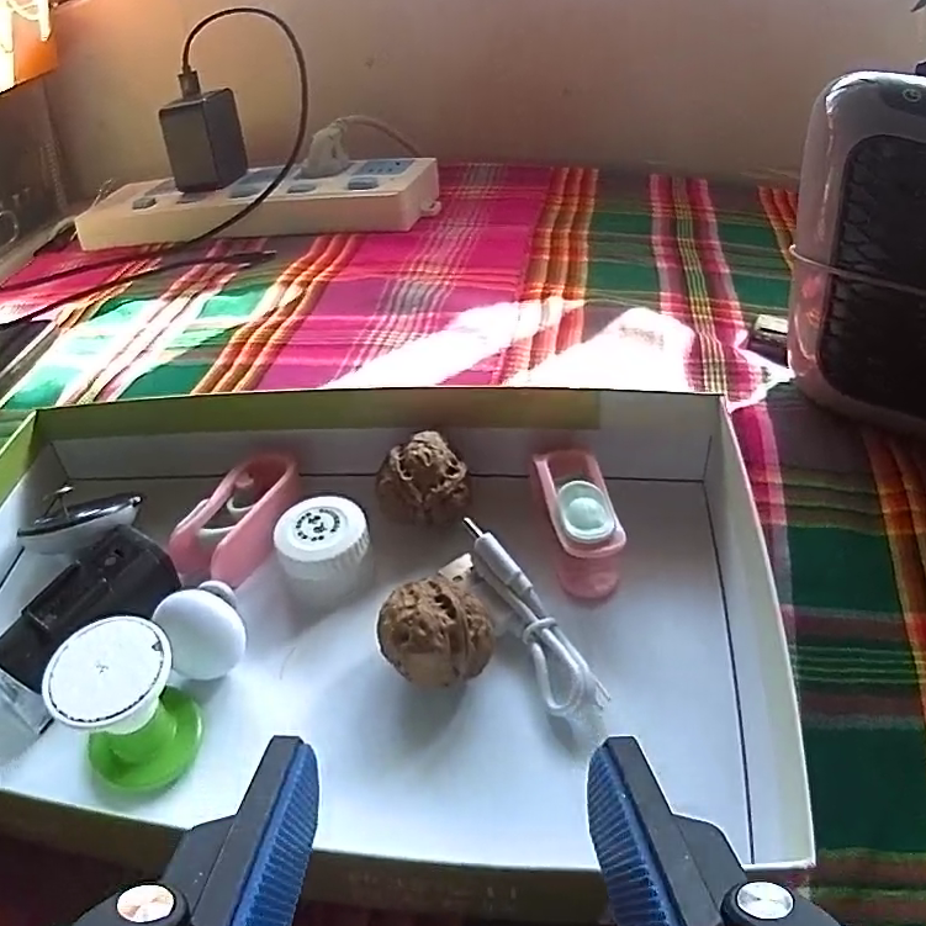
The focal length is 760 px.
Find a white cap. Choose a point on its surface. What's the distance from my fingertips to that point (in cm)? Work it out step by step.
Where the fingertips would meet: at (452, 774), depth ≈ 12.9 cm
White cap: at (324, 532), depth ≈ 21.1 cm
Forward = object depth - fingertip depth = 21.1 - 12.9 = 8.2 cm
Right of the fingertips ≈ -3.5 cm
Down from the fingertips ≈ -4.6 cm
Straight-line distance = √(forward² + right² + down²) = √(8.2² + (-3.5)² + (-4.6)²) = 10.0 cm
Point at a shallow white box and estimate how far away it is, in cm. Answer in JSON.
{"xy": [448, 793], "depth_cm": 17.4}
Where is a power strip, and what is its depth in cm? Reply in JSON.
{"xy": [392, 191], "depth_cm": 40.0}
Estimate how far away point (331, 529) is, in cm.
21.2
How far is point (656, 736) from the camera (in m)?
0.179
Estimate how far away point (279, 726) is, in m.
0.191
